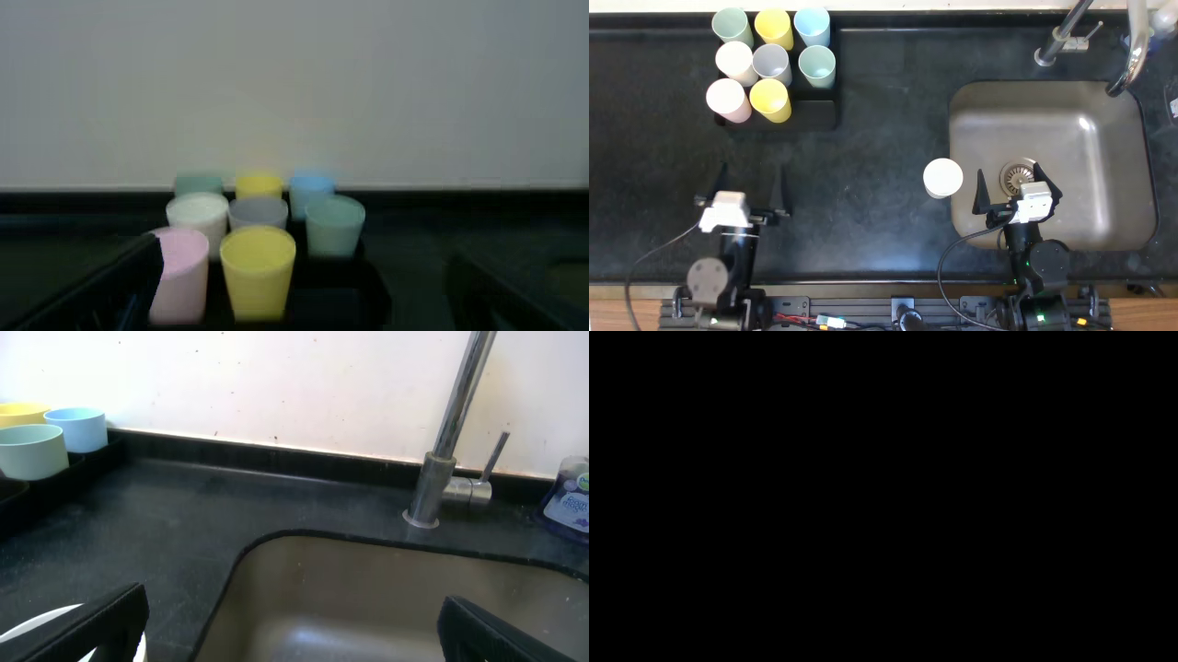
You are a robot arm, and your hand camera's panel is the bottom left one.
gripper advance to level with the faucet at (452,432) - 11 inches
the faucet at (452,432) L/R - Right
